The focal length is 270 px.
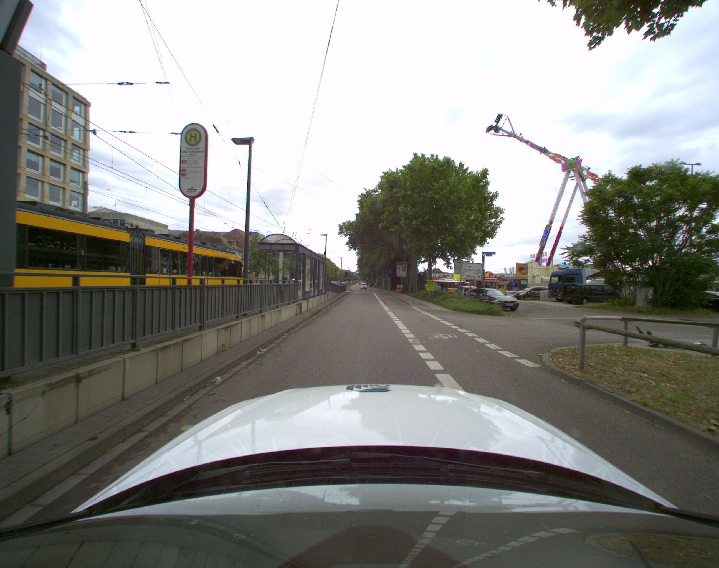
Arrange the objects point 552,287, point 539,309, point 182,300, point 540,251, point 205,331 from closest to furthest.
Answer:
point 182,300 → point 205,331 → point 539,309 → point 552,287 → point 540,251

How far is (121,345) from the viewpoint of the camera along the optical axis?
3295mm

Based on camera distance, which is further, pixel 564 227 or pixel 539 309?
pixel 564 227

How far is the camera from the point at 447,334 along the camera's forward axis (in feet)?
25.8

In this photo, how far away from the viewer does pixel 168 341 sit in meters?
3.98

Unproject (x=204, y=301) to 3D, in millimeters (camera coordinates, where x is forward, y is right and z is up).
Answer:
(5001, -2977, -340)

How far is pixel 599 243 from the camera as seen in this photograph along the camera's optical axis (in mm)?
20144

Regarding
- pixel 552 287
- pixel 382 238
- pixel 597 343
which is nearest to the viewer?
pixel 597 343

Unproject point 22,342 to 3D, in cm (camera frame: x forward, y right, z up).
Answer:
(235, -299, -52)

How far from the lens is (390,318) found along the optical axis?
11392mm

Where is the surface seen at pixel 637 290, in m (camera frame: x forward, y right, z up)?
(17.95, 18.17, -0.52)

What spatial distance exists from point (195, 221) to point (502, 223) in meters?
25.2

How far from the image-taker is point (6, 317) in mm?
2240

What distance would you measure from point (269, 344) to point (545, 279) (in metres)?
38.4

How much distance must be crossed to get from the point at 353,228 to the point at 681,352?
110 ft

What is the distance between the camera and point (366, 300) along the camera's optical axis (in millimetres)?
22961

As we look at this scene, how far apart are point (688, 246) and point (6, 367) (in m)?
26.2

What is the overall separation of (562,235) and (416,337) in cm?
8585

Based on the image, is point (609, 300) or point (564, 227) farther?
point (564, 227)

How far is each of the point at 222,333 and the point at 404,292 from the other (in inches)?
1278

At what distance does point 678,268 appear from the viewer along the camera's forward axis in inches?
705

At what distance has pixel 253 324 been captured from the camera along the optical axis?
6.89 meters

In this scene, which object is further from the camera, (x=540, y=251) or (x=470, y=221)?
(x=540, y=251)
